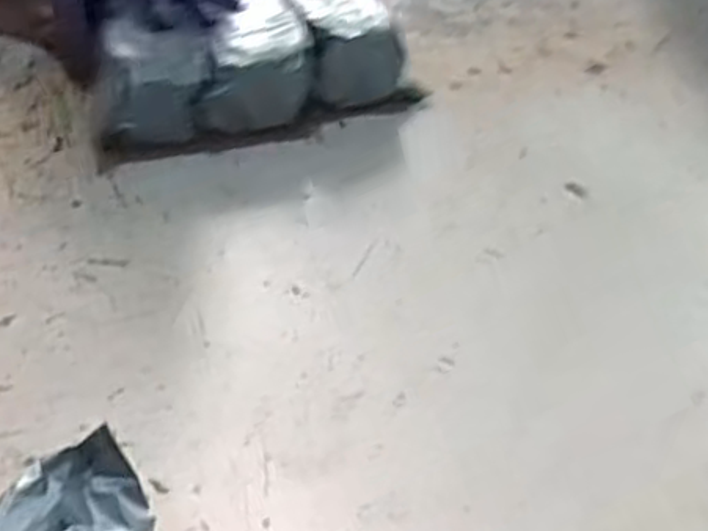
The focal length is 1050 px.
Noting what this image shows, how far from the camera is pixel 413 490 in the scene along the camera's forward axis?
74.6 cm

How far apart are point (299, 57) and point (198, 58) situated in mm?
94

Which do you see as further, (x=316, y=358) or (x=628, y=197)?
(x=628, y=197)

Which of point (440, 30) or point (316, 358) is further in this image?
point (440, 30)

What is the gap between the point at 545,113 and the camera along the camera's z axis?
1.089 metres

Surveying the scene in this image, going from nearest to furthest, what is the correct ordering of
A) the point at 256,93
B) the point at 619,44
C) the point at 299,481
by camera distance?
the point at 299,481 → the point at 256,93 → the point at 619,44

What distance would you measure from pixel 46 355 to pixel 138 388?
7.7 centimetres

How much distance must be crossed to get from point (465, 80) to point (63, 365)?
539 mm

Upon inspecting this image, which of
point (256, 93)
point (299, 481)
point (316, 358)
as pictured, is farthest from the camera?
point (256, 93)

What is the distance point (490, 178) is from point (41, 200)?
0.407 meters

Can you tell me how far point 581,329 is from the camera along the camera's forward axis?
883mm

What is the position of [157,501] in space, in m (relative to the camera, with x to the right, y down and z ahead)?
(-0.133, 0.161, 0.698)

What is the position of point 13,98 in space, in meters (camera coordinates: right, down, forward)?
(-0.323, -0.160, 0.962)

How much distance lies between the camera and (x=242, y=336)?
81.1 centimetres

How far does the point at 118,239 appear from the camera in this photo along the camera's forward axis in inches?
33.81

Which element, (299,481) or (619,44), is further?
(619,44)

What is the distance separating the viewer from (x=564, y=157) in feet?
3.377

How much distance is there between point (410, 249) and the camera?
905 millimetres

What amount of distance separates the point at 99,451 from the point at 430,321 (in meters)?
0.338

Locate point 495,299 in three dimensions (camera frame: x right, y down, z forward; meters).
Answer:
(0.113, 0.028, 0.880)

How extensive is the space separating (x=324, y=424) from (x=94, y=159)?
33.6cm

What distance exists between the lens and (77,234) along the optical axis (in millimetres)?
856

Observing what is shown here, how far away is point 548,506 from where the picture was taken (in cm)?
76.7
